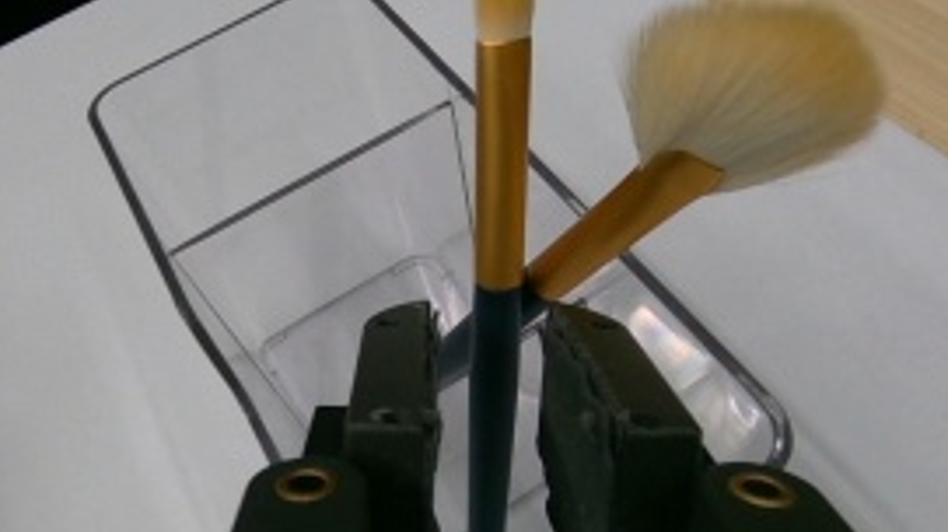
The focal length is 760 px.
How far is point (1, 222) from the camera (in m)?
0.282
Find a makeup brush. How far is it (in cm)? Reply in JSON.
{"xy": [501, 243], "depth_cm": 8.9}
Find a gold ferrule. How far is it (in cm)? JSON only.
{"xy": [501, 61], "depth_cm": 7.9}
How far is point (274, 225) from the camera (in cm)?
14.0
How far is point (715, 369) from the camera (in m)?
0.100
